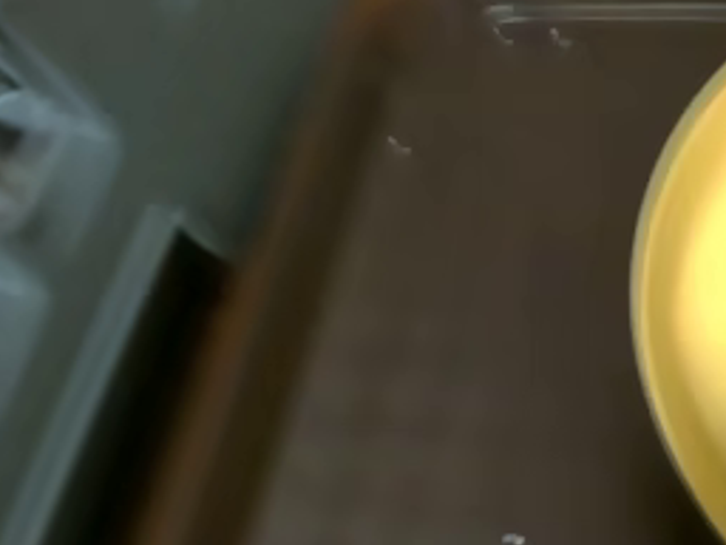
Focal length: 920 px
> Check whether the distance from the camera to pixel [188, 126] exceeds 13 in.
no
> closer one? pixel [372, 151] / pixel [219, 489]
pixel [219, 489]
> Compute the depth of pixel [299, 279] in camera coordinates.
~9.9 in
> Please compute the straight-line distance between pixel [188, 126] and pixel [219, 489].
~3.6 in
